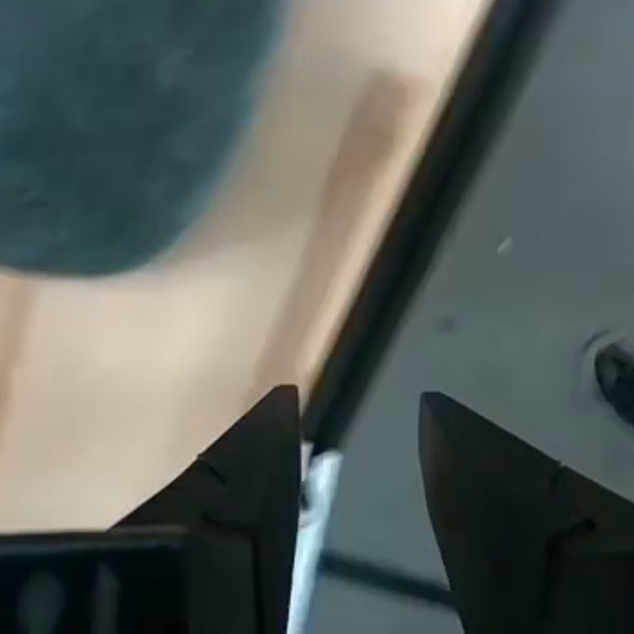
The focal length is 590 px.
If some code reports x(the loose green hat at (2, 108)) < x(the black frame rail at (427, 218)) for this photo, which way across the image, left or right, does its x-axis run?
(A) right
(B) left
A
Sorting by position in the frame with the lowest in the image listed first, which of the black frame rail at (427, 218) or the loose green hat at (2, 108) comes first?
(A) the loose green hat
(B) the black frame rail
B
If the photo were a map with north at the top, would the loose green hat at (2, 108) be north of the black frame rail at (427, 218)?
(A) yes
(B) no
A
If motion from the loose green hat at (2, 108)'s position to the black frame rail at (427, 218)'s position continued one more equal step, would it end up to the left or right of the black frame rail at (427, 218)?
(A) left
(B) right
B
